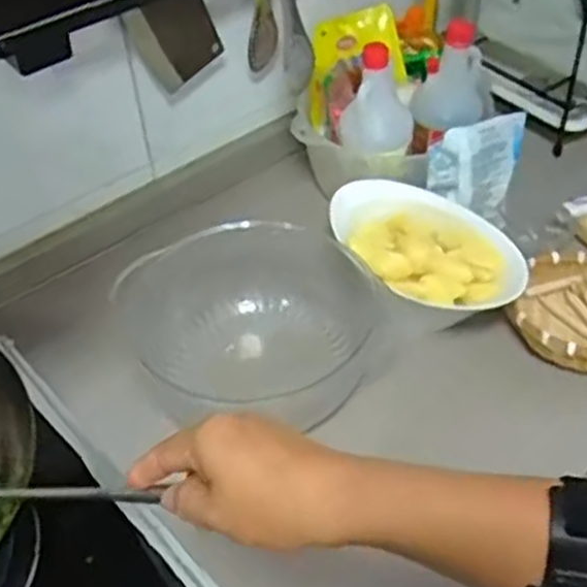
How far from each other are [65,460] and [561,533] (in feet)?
1.782

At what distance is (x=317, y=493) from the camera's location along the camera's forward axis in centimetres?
37.9

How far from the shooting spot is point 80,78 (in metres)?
0.875

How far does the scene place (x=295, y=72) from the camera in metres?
0.938

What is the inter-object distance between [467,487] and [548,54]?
102.6cm

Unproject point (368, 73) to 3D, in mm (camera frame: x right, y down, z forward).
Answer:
(82, -239, 879)

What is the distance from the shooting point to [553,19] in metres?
1.197

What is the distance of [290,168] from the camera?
104.3cm

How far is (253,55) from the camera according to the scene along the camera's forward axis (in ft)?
3.212

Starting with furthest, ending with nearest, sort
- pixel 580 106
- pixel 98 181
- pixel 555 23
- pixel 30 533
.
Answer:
pixel 555 23 → pixel 580 106 → pixel 98 181 → pixel 30 533

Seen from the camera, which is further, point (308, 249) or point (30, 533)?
point (308, 249)

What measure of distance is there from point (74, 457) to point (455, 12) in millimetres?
764

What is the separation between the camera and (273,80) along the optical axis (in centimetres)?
99.2

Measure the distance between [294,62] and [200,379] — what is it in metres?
0.377

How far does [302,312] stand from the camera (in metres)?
0.865

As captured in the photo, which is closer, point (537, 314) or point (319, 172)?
point (537, 314)

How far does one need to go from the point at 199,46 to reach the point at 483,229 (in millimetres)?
377

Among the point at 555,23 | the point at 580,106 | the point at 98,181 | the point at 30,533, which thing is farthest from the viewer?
the point at 555,23

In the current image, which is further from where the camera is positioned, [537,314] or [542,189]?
[542,189]

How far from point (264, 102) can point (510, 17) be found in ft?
1.604

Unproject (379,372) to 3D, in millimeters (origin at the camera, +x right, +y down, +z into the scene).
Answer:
(98, 91, 921)

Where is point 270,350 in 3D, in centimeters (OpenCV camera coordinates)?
(-2.5, 6.2, 88.3)

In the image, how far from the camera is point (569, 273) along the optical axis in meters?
0.895
